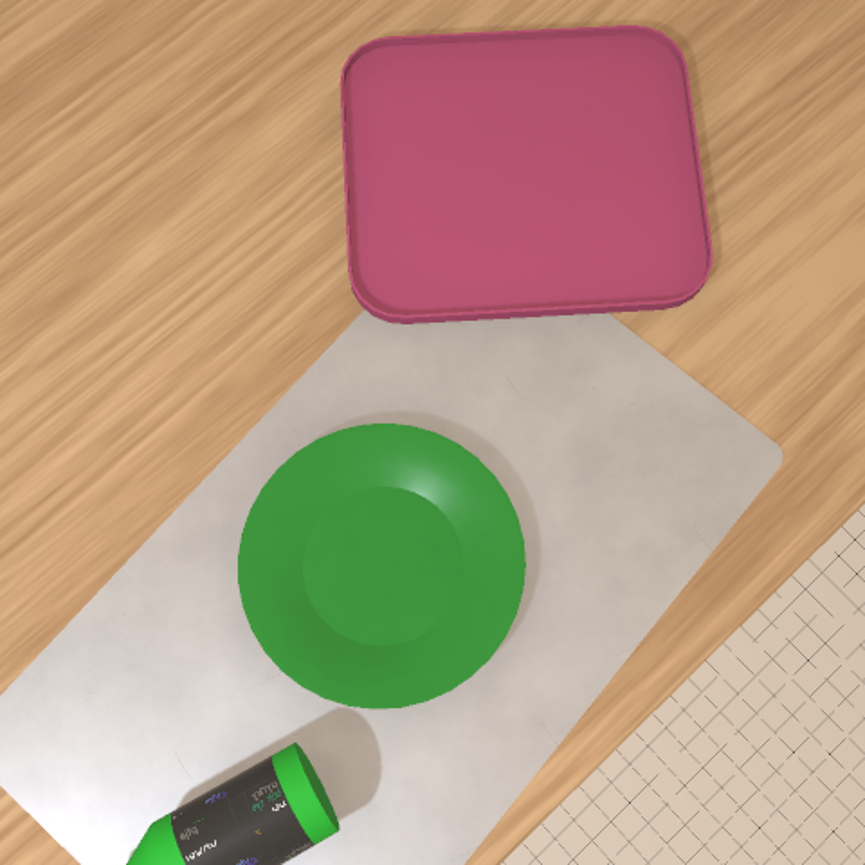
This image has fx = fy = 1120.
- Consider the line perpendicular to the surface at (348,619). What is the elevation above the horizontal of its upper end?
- 90°
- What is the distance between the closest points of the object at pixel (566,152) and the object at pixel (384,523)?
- 77 mm
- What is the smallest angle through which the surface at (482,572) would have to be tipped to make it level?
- 22°
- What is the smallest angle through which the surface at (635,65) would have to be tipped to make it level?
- 0°
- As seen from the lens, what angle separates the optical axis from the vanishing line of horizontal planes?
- 74°
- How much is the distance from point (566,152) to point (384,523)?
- 300 mm
